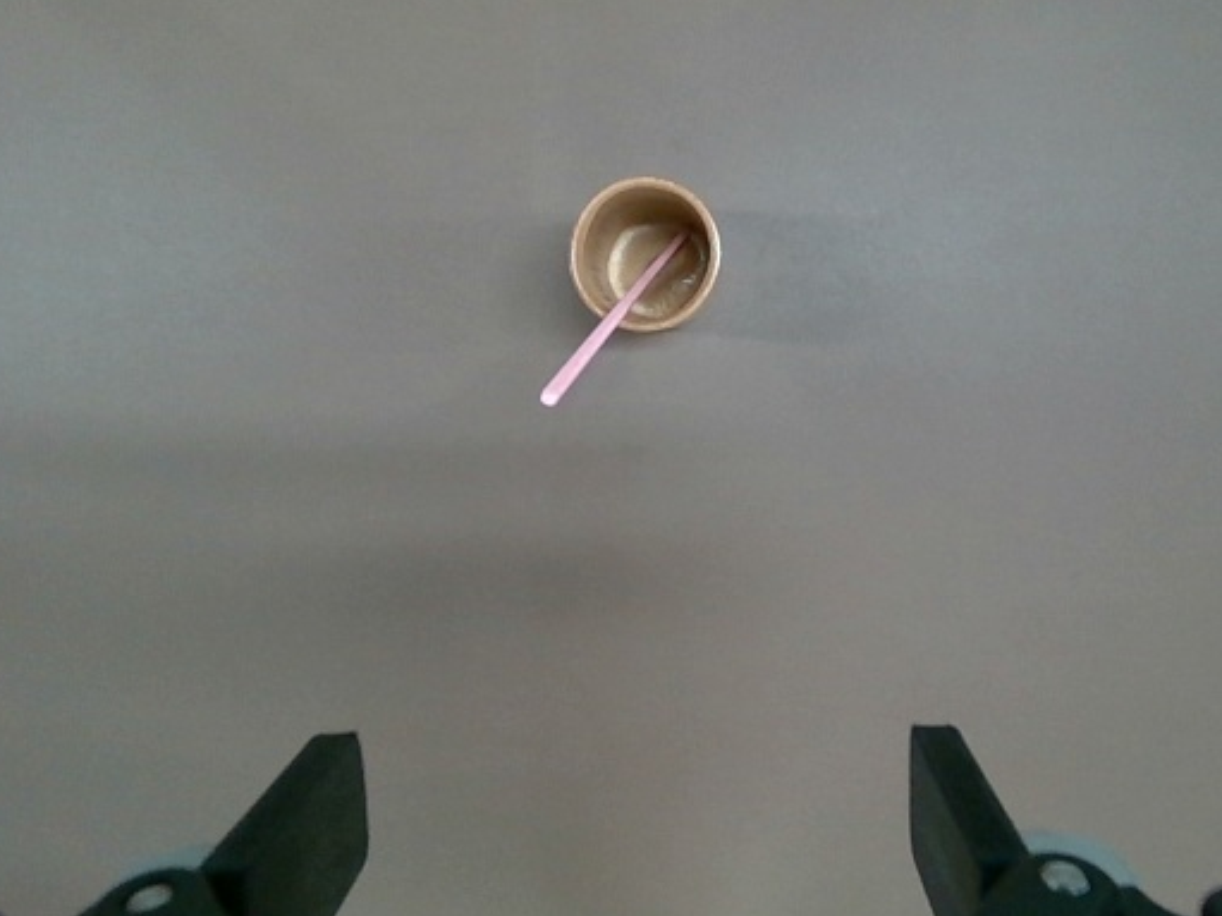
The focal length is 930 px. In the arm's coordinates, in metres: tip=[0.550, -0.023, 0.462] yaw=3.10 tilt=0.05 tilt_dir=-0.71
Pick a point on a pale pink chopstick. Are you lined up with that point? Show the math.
Pale pink chopstick: pixel (601, 333)
Where the gripper would land: (705, 439)
Gap right in the picture: about -0.047 m
Gap up in the picture: about 0.072 m
Picture right, in the arm's axes = (cos(yaw), sin(yaw)) = (cos(3.10), sin(3.10)) = (-0.999, 0.042)
Picture up, in the arm's axes = (-sin(yaw), cos(yaw)) = (-0.042, -0.999)
Move = gap right * picture right + gap up * picture up = -0.047 * (-0.999, 0.042) + 0.072 * (-0.042, -0.999) = (0.044, -0.074) m
Goal = tip + move = (0.550, -0.023) + (0.044, -0.074) = (0.594, -0.097) m
Distance to move = sqrt(0.044^2 + (-0.074)^2) = 0.086 m
Lined up (within 0.02 m)? 0.086 >= 0.02, so no
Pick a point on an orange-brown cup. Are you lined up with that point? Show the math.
Orange-brown cup: pixel (637, 214)
Where the gripper would land: (705, 439)
Gap right in the picture: about -0.038 m
Gap up in the picture: about 0.145 m
Picture right, in the arm's axes = (cos(yaw), sin(yaw)) = (cos(3.10), sin(3.10)) = (-0.999, 0.042)
Picture up, in the arm's axes = (-sin(yaw), cos(yaw)) = (-0.042, -0.999)
Move = gap right * picture right + gap up * picture up = -0.038 * (-0.999, 0.042) + 0.145 * (-0.042, -0.999) = (0.032, -0.146) m
Goal = tip + move = (0.550, -0.023) + (0.032, -0.146) = (0.582, -0.169) m
Distance to move = sqrt(0.032^2 + (-0.146)^2) = 0.149 m
Lined up (within 0.02 m)? 0.149 >= 0.02, so no
